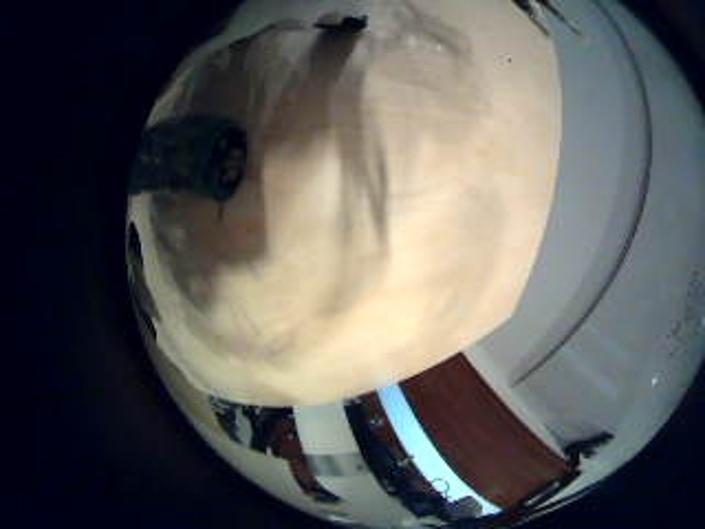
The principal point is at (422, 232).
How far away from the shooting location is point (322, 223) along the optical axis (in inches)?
2.62

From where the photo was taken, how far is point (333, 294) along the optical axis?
0.082 m

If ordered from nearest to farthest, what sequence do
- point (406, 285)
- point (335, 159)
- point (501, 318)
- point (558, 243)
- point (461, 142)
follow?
point (335, 159) < point (461, 142) < point (406, 285) < point (501, 318) < point (558, 243)

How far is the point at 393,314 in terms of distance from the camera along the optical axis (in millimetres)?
110

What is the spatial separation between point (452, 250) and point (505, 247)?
0.068 metres

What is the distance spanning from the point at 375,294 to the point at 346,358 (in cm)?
7.6

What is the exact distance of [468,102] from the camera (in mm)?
73

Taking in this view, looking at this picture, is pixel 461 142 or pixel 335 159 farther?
pixel 461 142

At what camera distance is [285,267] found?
6.4cm

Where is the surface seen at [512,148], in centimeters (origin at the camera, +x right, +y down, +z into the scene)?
(6.4, -6.0, 10.1)

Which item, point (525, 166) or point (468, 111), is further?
point (525, 166)

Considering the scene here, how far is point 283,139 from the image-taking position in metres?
0.045

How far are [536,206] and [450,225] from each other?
0.113m

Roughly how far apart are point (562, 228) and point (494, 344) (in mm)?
988

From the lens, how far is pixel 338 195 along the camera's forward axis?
65mm

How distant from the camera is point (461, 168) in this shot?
8.9 cm

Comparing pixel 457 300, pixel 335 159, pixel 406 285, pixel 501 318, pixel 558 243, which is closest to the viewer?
pixel 335 159

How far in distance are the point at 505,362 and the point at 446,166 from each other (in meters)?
1.418

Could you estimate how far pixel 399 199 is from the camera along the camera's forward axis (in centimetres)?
8.0

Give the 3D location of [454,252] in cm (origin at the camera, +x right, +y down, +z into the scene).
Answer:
(2.2, 1.4, 11.4)

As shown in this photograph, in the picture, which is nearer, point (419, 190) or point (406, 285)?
point (419, 190)

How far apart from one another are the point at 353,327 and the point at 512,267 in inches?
6.67

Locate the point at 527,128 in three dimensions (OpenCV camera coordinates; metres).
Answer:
(0.081, -0.081, 0.101)
